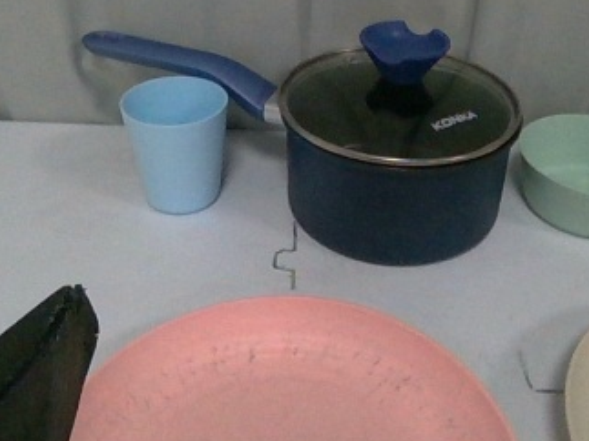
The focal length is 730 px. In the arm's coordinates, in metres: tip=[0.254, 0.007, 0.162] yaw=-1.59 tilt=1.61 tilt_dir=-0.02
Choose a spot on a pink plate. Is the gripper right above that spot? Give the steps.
Pink plate: at (290, 440)
Spot straight below the gripper: below the image
Gap right in the image: about -0.008 m
Gap up in the image: about 0.181 m
Image right, in the arm's axes = (cos(yaw), sin(yaw)) = (cos(-1.59), sin(-1.59)) = (-0.019, -1.000)
Image up, in the arm's axes = (-sin(yaw), cos(yaw)) = (1.000, -0.019)
Move = gap right * image right + gap up * image up = -0.008 * (-0.019, -1.000) + 0.181 * (1.000, -0.019) = (0.181, 0.005) m
Goal = tip + move = (0.254, 0.007) + (0.181, 0.005) = (0.435, 0.012) m
Length of the move = sqrt(0.181^2 + 0.005^2) = 0.181 m
Lined up (within 0.02 m)? 0.181 >= 0.02, so no
